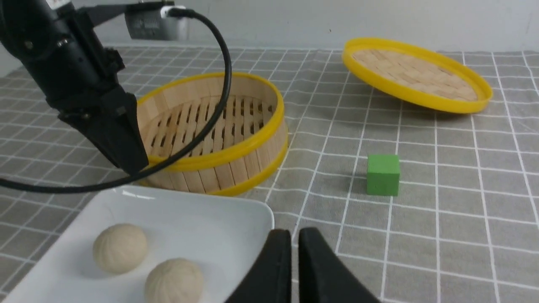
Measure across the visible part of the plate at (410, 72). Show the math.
Real span ≈ 21.7 cm
Edges: (343, 52), (490, 98)
Span in the image = √((490 - 343)² + (98 - 52)²) = 154 px
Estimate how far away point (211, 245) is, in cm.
41.2
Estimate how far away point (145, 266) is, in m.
0.39
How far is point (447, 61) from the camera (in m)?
0.63
